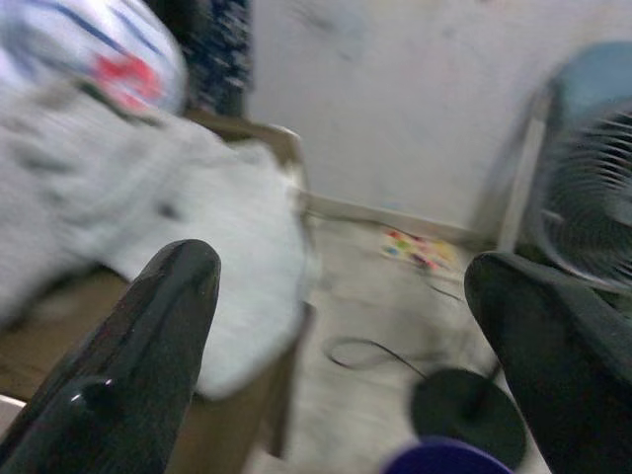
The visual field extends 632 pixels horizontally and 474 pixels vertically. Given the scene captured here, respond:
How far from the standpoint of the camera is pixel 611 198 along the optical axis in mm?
549

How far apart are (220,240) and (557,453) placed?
22.2 cm

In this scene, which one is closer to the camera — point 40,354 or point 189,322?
point 189,322

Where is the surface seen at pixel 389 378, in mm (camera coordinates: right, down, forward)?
(183, 375, 1069)

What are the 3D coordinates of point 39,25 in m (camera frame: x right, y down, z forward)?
(-0.192, -0.145, 0.277)

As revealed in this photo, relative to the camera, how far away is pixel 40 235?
7.22 inches

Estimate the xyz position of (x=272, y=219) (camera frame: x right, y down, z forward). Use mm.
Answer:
(-36, -13, 300)

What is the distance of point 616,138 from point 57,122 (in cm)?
61.6

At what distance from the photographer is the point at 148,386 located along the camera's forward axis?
0.064m

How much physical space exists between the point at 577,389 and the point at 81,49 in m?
0.367

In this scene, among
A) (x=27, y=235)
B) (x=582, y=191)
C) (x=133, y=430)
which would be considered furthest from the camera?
(x=582, y=191)

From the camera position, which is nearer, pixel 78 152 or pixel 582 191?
pixel 78 152

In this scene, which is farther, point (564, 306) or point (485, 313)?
point (485, 313)

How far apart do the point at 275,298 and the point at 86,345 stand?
22.0 cm

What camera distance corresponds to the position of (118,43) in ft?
1.114

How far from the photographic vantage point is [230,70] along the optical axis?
3.845 ft

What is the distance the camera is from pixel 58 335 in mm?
195

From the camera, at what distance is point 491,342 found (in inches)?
3.73

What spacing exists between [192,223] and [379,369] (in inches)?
36.83

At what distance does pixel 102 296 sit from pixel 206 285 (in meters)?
0.156

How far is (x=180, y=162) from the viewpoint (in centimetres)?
28.7

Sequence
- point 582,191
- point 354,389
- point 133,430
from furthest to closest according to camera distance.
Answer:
point 354,389, point 582,191, point 133,430

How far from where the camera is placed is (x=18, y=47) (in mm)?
268
